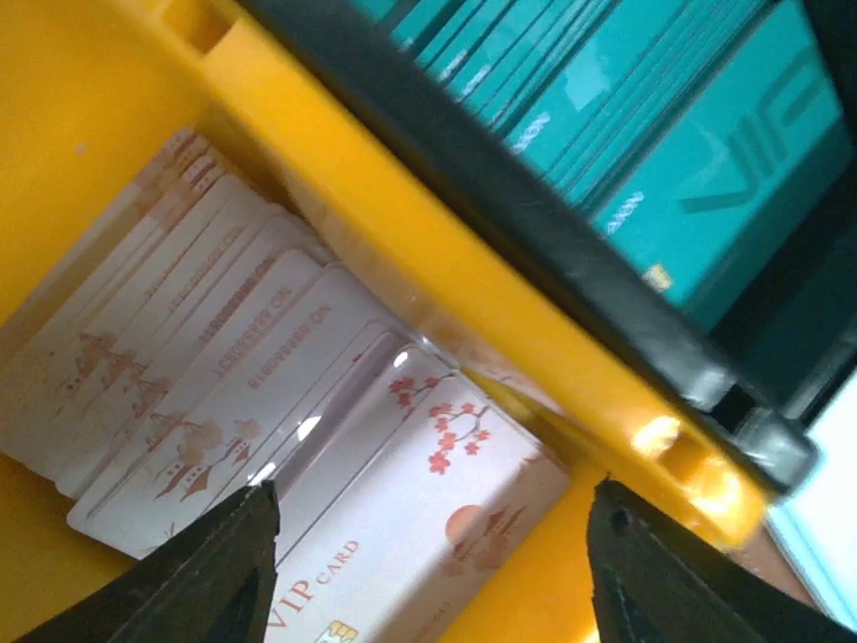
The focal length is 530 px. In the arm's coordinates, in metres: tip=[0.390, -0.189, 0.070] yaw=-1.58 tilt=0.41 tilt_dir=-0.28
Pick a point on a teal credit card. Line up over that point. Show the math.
Teal credit card: at (739, 170)
Going straight down, the gripper lands at: (413, 455)
Error right in the image ≈ 0.091 m
Error up in the image ≈ 0.073 m
Image right, in the arm's axes = (cos(yaw), sin(yaw)) = (cos(-1.58), sin(-1.58)) = (-0.009, -1.000)
Image up, in the arm's axes = (-sin(yaw), cos(yaw)) = (1.000, -0.009)
Move = error right × image right + error up × image up = 0.091 × (-0.009, -1.000) + 0.073 × (1.000, -0.009) = (0.072, -0.092) m
Target = tip + move = (0.390, -0.189) + (0.072, -0.092) = (0.462, -0.281) m
Distance to move = √(0.072² + (-0.092)²) = 0.117 m
Lined up before the move (within 0.02 m)? 0.117 ≥ 0.02, so no
